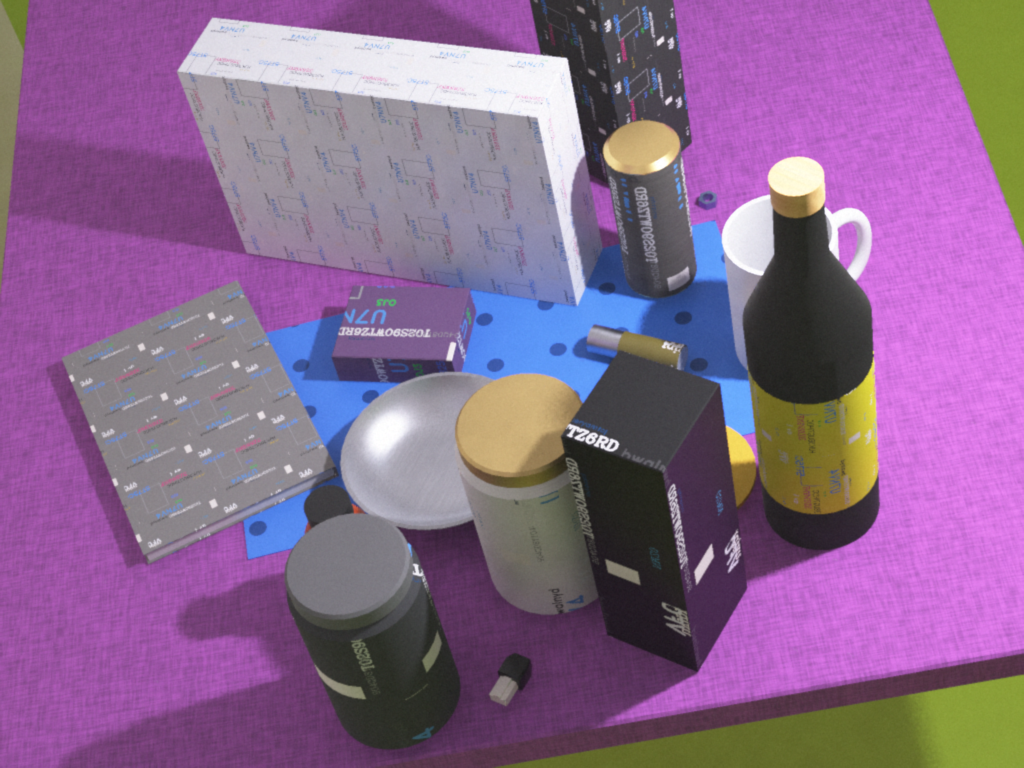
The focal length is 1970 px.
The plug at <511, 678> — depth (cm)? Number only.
124
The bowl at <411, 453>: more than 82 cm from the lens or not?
Yes
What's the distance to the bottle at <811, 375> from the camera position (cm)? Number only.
115
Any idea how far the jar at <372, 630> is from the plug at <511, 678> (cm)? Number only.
14
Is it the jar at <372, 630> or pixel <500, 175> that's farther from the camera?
pixel <500, 175>
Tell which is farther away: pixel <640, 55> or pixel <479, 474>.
pixel <640, 55>
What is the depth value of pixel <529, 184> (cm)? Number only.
136
